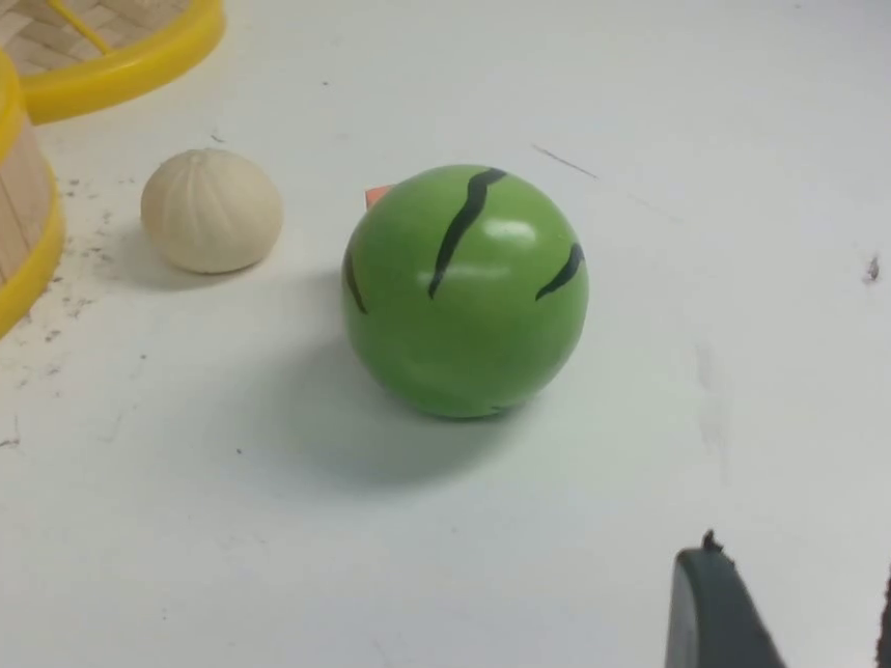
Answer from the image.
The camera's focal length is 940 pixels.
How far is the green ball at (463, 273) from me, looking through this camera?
It's about 25.6 cm away.
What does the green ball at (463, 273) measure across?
It measures about 7.2 cm.
